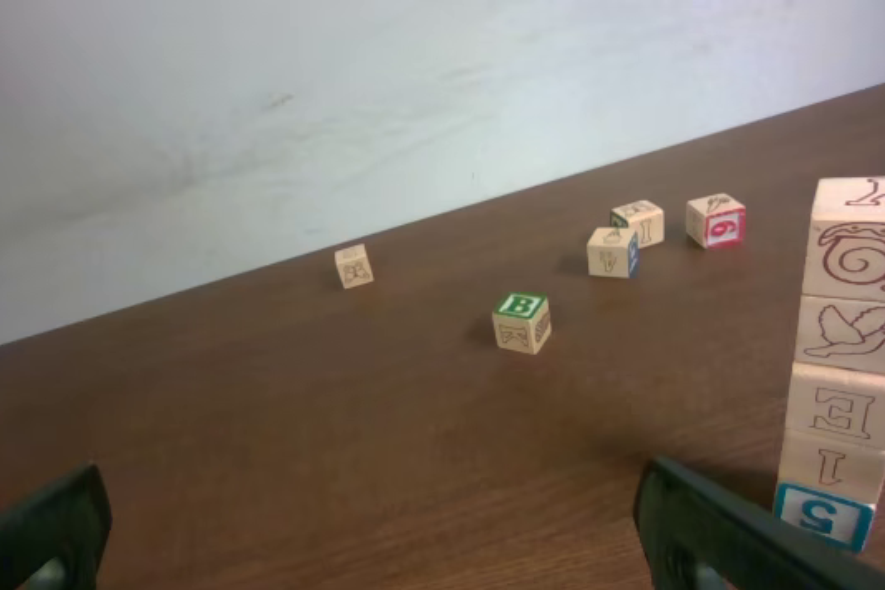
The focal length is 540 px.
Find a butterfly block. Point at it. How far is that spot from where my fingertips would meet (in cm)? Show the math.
Where the fingertips would meet: pixel (370, 490), depth ≈ 9.5 cm
Butterfly block: pixel (519, 315), depth ≈ 37.1 cm
Forward = object depth - fingertip depth = 37.1 - 9.5 = 27.6 cm
Right of the fingertips ≈ 10.0 cm
Down from the fingertips ≈ -2.3 cm
Straight-line distance = sqrt(forward^2 + right^2 + down^2) = sqrt(27.6^2 + 10.0^2 + (-2.3)^2) = 29.4 cm
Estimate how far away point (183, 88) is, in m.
0.536
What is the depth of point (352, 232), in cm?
63.1
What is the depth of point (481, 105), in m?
0.575
